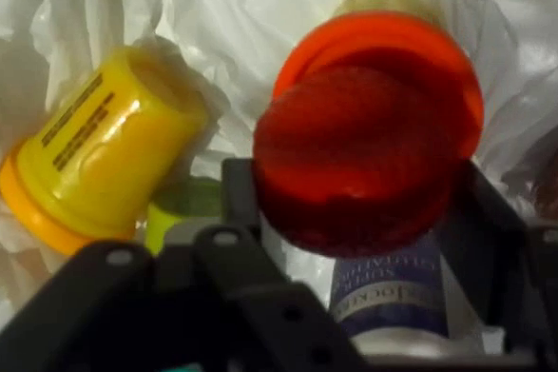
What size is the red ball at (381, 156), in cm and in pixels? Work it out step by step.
Physical size ~ 4.3 cm
Edge pixels: (255, 178), (454, 144)
Size in pixels = sqrt((454 - 255)**2 + (178 - 144)**2) = 202 px
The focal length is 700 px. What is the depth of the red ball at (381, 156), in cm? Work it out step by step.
Distance = focal length * physical size / size in pixels = 700 * 4.3 / 202 = 14.9 cm
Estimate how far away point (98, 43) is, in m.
0.21
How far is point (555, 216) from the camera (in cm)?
19.9
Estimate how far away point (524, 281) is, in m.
0.11
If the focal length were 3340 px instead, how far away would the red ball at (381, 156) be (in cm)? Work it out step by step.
Distance = focal length * physical size / size in pixels = 3340 * 4.3 / 202 = 71.1 cm
